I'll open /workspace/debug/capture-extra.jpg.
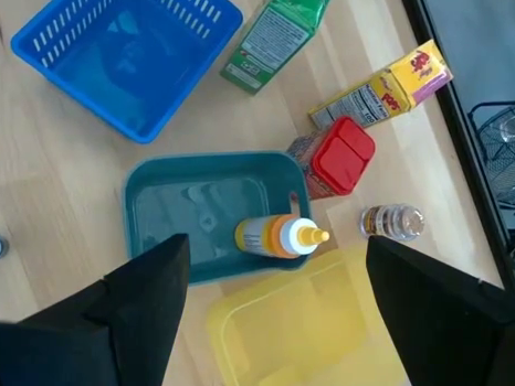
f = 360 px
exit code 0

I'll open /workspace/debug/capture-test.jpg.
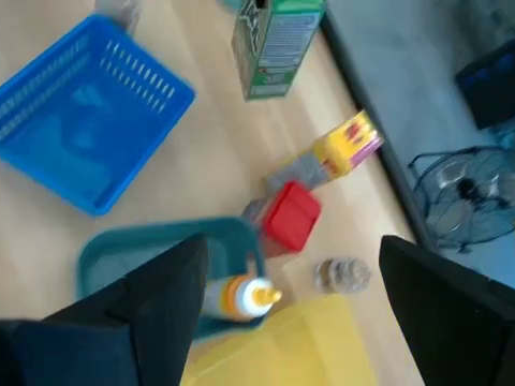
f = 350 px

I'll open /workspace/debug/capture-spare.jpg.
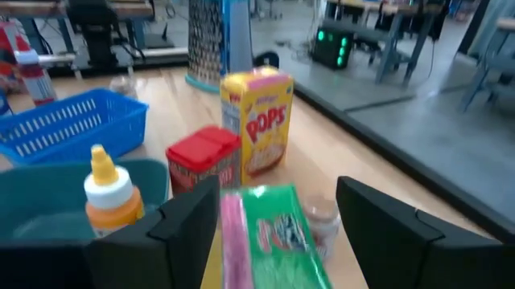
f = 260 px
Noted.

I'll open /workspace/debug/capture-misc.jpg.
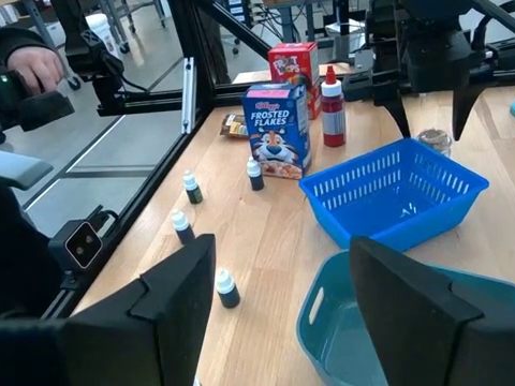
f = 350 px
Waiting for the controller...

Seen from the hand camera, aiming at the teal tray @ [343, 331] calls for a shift down.
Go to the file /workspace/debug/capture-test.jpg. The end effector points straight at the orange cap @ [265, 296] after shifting 0.01 m left and 0.11 m down.
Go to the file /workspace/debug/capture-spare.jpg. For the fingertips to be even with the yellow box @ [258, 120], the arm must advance 0.18 m.
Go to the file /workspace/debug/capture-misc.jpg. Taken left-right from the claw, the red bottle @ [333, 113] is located 0.10 m right.
